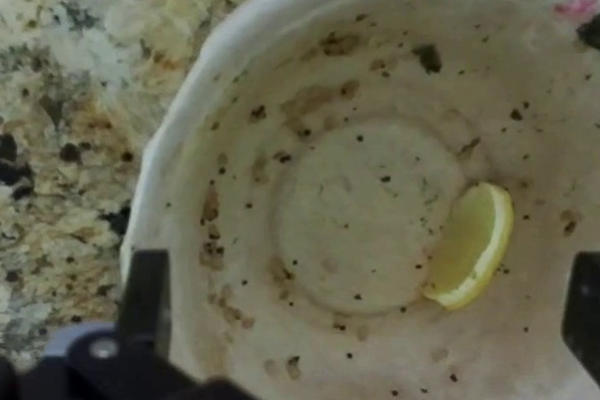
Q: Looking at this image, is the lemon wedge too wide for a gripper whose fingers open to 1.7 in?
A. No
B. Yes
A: A.
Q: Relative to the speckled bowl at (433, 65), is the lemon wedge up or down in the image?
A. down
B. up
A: A.
